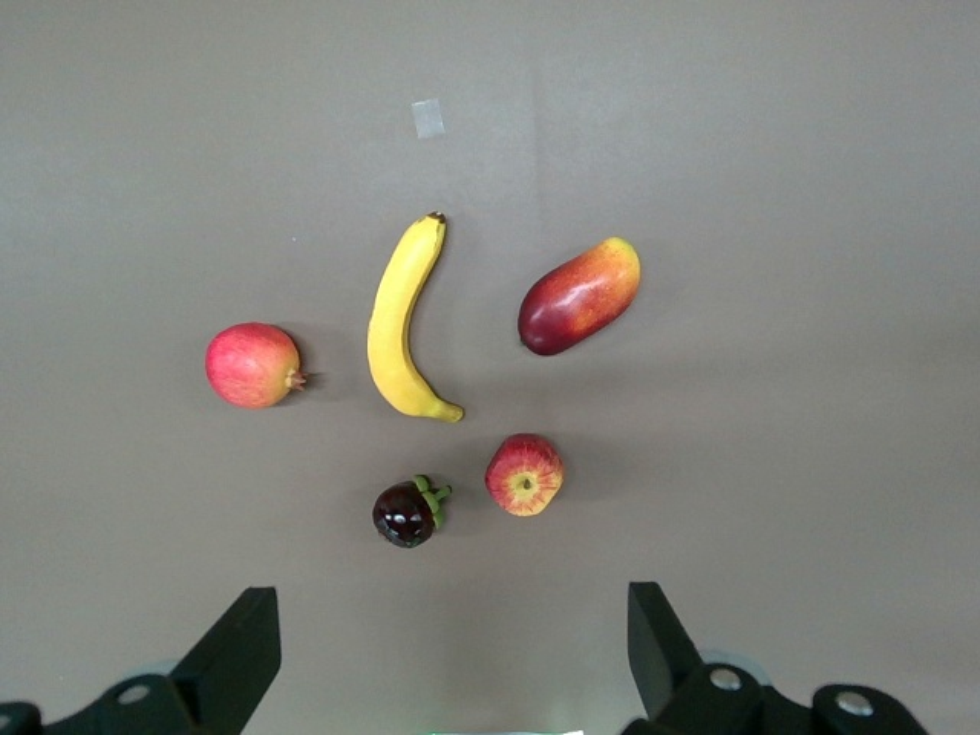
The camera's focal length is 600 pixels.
Operator: Tearing strips off a print of this image starting at its top, which of the apple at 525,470 or the fruit at 590,290 is torn away first?
Options: the fruit | the apple
Robot: the fruit
Operator: If you slide a card upward over the picture from the bottom, which of the apple or the fruit at 590,290 disappears later?
Options: the apple | the fruit
Robot: the fruit
